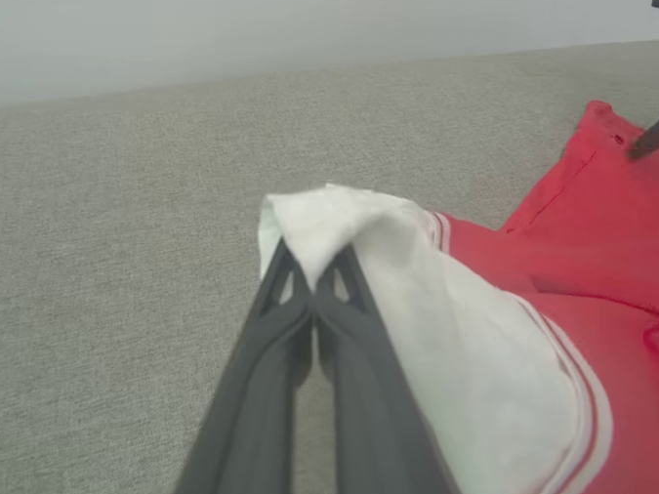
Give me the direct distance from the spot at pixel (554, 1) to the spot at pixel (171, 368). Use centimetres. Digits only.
72.5

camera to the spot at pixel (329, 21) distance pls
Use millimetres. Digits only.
588

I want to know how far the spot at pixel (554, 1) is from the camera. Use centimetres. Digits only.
66.3

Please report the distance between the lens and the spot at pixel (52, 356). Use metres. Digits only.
0.231

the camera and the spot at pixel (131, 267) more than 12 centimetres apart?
yes

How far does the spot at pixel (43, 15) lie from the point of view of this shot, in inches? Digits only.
19.4

